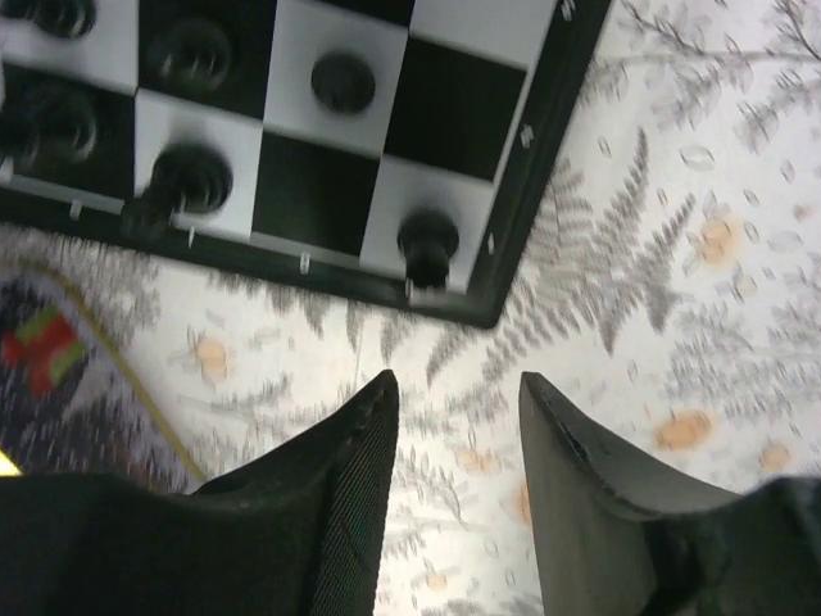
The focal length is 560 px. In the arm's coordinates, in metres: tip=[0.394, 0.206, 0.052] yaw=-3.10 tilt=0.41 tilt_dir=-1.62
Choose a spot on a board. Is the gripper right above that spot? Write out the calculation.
Board: at (380, 148)
Spot straight below the gripper: (457, 327)
Error right in the image ≈ -0.020 m
Error up in the image ≈ 0.057 m
Image right, in the arm's axes = (cos(yaw), sin(yaw)) = (cos(-3.10), sin(-3.10)) = (-0.999, -0.042)
Image up, in the arm's axes = (-sin(yaw), cos(yaw)) = (0.042, -0.999)
Move = error right · image right + error up · image up = -0.020 · (-0.999, -0.042) + 0.057 · (0.042, -0.999) = (0.022, -0.056) m
Goal = tip + move = (0.394, 0.206) + (0.022, -0.056) = (0.416, 0.150) m
Length of the move = √(0.022² + (-0.056)²) = 0.060 m
Lined up (within 0.02 m)? 0.060 ≥ 0.02, so no
